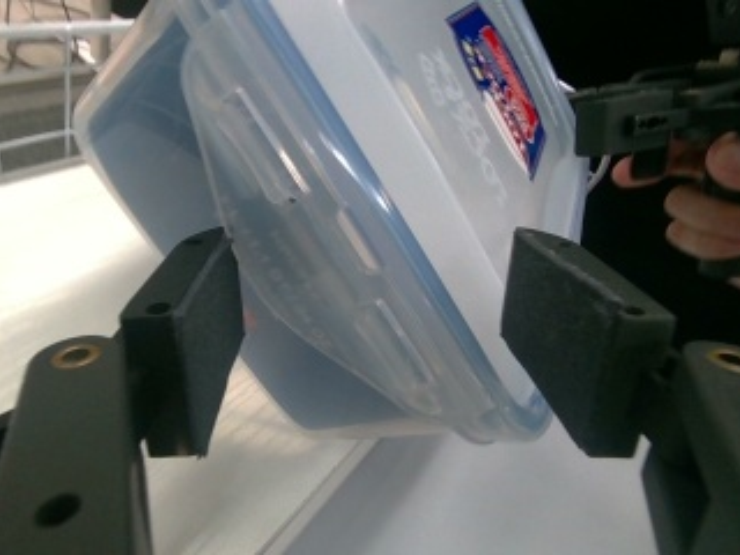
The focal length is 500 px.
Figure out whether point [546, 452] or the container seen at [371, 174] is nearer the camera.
the container seen at [371, 174]

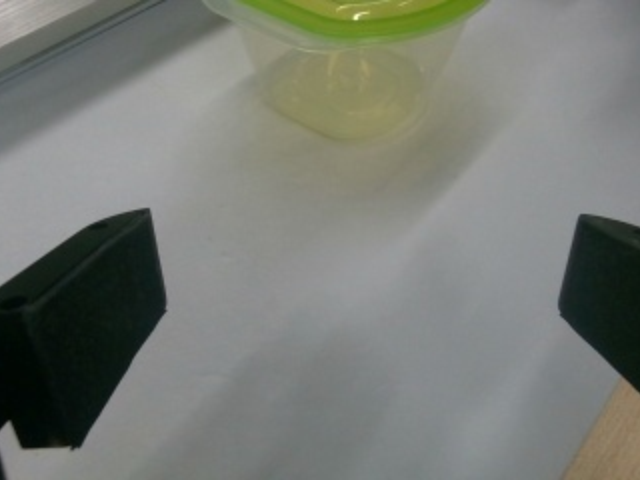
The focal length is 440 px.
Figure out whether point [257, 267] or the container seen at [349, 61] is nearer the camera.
point [257, 267]

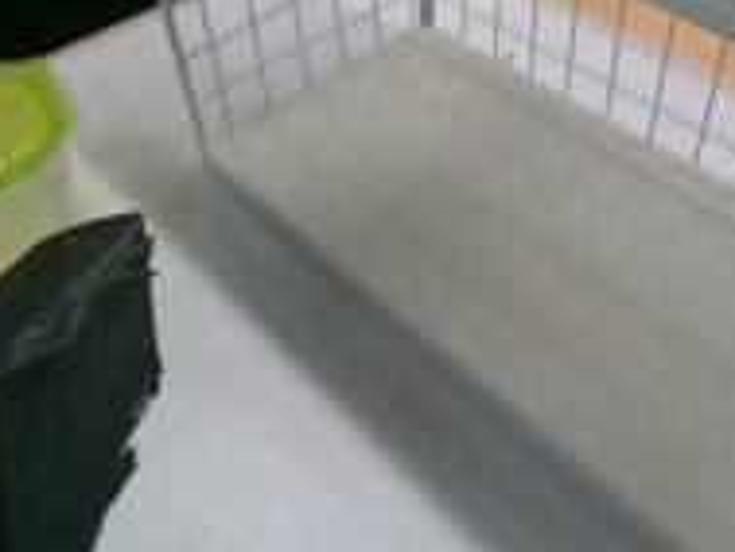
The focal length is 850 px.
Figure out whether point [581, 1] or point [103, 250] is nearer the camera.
point [103, 250]

